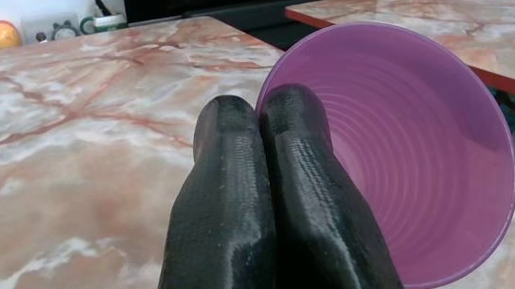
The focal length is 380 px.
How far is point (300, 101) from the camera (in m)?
0.094
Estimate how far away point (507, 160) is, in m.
0.107
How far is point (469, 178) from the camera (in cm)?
11.7
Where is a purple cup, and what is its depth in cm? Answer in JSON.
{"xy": [420, 134], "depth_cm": 13.5}
